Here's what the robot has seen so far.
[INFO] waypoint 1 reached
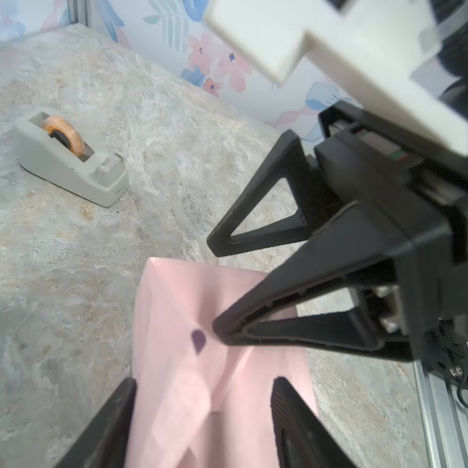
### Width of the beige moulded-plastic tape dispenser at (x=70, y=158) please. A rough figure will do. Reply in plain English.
Probably around 0.06 meters.

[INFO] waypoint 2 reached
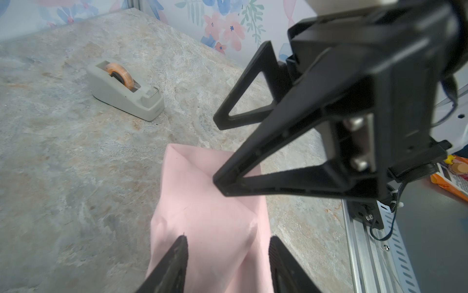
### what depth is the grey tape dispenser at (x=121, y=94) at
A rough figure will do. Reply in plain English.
Somewhere near 0.28 meters.

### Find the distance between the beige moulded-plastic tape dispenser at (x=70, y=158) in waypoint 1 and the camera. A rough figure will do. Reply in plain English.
Estimated at 0.28 meters.

